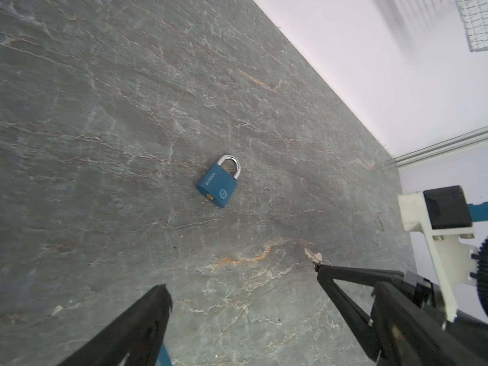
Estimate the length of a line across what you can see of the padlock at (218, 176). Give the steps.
True span ≈ 3.6 cm
Opposite edges: (209, 169), (234, 188)
Span in pixels = √((234 - 209)² + (188 - 169)²) = 31 px
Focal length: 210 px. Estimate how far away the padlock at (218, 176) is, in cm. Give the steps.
Distance from the camera = focal length × true span / span in pixels = 210 × 3.6 / 31 = 24.4 cm
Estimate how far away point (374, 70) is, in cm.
54.2
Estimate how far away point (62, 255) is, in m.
0.150
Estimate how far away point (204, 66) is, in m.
0.285
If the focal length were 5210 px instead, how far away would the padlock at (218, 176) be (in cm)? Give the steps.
Distance from the camera = focal length × true span / span in pixels = 5210 × 3.6 / 31 = 605.0 cm
